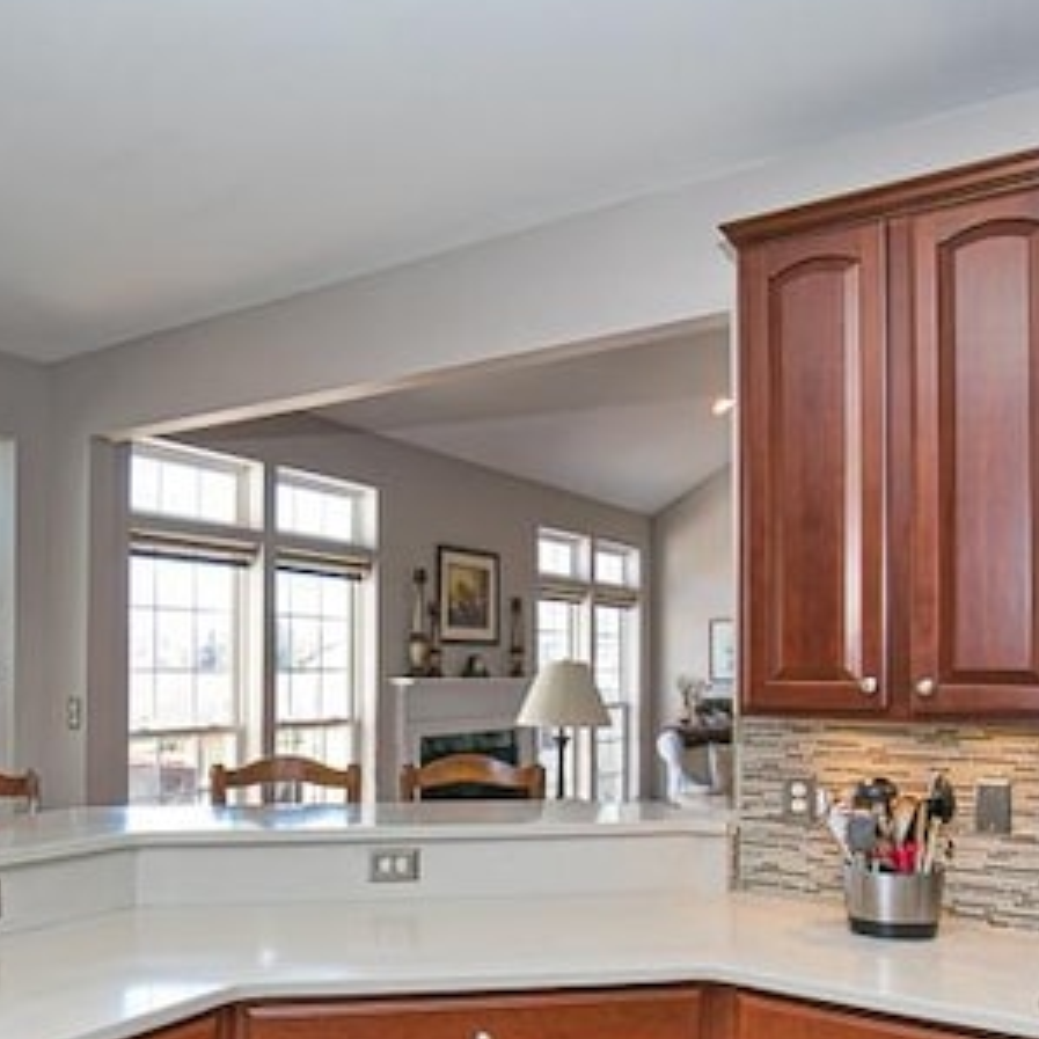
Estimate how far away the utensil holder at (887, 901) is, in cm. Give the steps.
Edges: (844, 901), (943, 901)
Real span ~ 20.4 cm
Apparent span = 943 - 844 = 99 px
Focal length ~ 1090 px
Distance = focal length * real span / apparent span = 1090 * 20.4 / 99 = 224.6 cm
